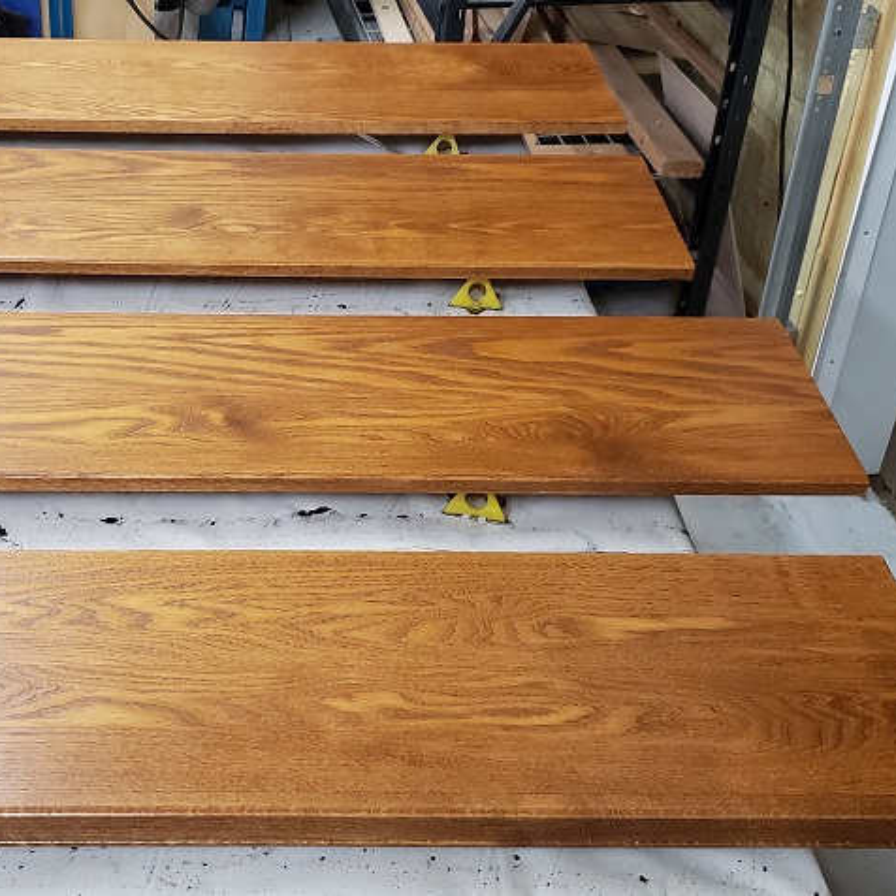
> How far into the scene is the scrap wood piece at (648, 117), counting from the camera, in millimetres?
approx. 3134 millimetres
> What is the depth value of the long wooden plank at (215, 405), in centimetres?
approx. 207.9 centimetres
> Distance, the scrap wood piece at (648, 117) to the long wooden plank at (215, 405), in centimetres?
approx. 131.6 centimetres
